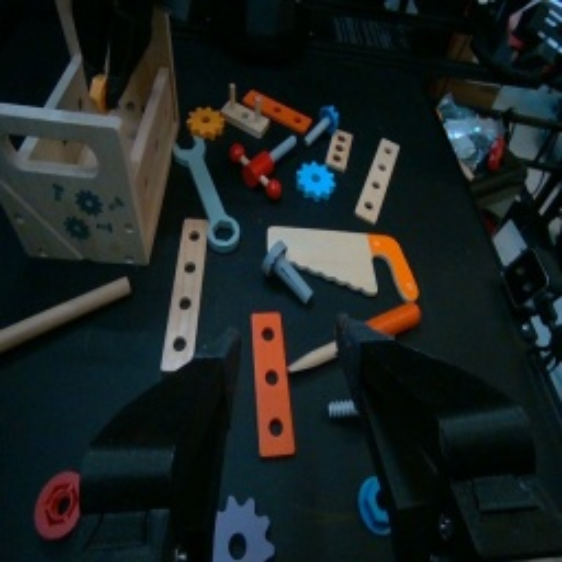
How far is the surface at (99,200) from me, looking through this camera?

31.8 centimeters from the camera.

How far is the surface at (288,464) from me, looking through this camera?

29.1 centimeters from the camera.

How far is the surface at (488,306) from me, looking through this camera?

39.5 centimeters from the camera.

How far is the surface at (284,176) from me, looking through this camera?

46.0 centimeters from the camera.

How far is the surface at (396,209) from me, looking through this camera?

45.4 centimeters from the camera.

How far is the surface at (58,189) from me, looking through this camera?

31.0 centimeters from the camera.

